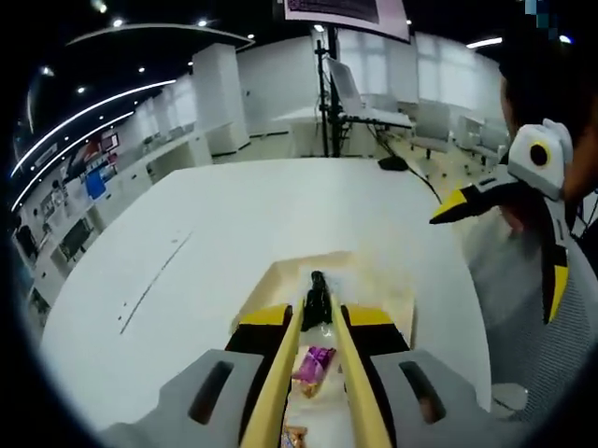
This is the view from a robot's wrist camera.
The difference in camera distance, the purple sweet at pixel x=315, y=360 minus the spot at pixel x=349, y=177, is -379 millimeters.
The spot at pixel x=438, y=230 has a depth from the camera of 336 millimeters.
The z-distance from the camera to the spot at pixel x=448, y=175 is 2102 millimeters.
